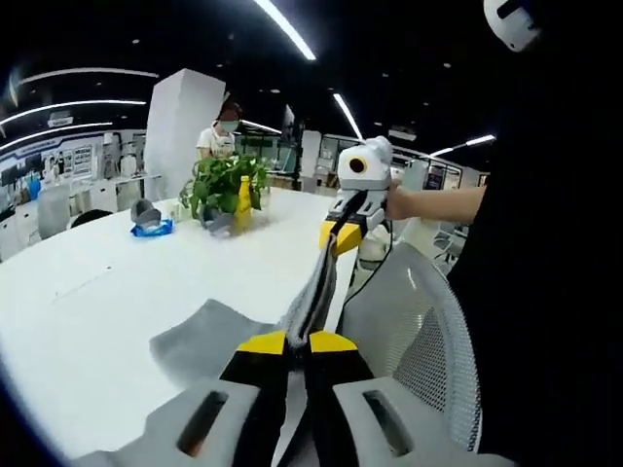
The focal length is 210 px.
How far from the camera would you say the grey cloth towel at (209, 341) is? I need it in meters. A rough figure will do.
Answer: Around 0.28 m.
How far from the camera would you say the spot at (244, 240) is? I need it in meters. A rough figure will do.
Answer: Around 0.71 m.
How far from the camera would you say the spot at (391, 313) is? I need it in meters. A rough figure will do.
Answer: Around 0.31 m.
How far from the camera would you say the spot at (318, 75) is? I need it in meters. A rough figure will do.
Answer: Around 2.85 m.
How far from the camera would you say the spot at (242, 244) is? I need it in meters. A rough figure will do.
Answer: Around 0.67 m.
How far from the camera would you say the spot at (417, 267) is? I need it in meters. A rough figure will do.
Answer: Around 0.30 m.
